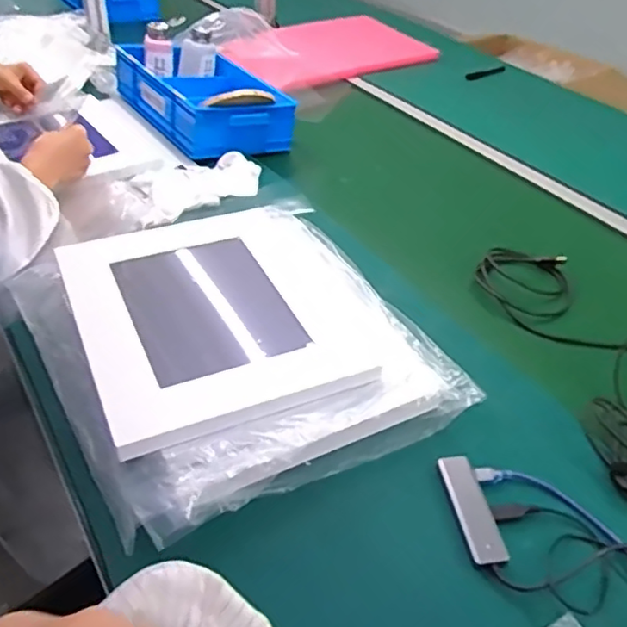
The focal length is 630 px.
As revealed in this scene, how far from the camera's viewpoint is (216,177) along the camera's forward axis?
1.02 m

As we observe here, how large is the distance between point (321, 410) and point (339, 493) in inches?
2.91

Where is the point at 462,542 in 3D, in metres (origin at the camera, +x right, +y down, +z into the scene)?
(0.122, 0.187, 0.518)

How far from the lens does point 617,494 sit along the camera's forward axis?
1.845 ft

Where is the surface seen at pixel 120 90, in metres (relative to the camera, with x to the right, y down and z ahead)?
(-0.407, -0.471, 1.332)

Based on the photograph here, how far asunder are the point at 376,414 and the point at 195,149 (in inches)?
26.30

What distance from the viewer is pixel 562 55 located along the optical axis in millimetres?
2195

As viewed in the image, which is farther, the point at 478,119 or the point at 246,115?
the point at 478,119

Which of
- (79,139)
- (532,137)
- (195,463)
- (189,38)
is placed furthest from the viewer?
(532,137)

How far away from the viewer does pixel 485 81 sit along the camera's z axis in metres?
1.53

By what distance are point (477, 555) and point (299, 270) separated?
1.125 ft

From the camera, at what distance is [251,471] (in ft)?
1.74

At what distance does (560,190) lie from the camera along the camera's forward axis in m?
1.07

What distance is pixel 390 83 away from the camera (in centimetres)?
157.4

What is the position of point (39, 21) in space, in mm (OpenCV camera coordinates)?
(-789, -839, 1820)

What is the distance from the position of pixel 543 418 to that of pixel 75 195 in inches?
28.03

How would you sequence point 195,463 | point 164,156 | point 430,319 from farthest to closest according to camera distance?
1. point 164,156
2. point 430,319
3. point 195,463

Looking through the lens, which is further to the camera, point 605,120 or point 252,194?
point 605,120

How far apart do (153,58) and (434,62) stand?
27.50 inches

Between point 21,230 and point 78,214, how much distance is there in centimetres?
10.3

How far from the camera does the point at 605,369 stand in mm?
679

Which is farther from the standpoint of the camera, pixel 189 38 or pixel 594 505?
pixel 189 38

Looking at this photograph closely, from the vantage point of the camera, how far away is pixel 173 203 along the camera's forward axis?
95.2 cm
